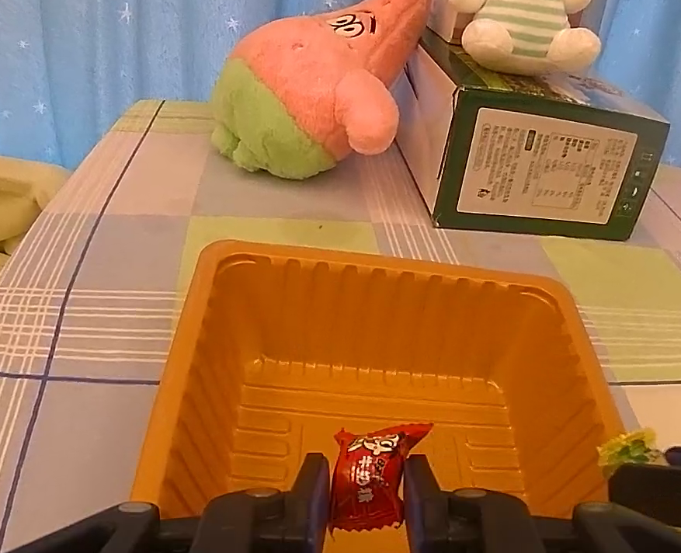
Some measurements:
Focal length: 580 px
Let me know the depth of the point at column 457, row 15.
about 446 mm

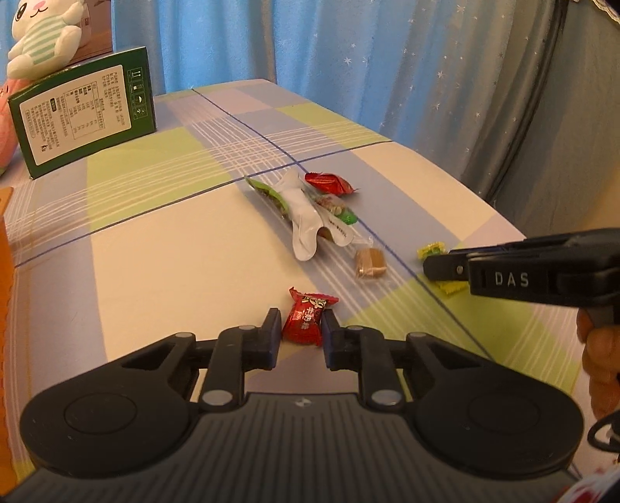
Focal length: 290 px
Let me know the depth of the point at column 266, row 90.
about 520 mm

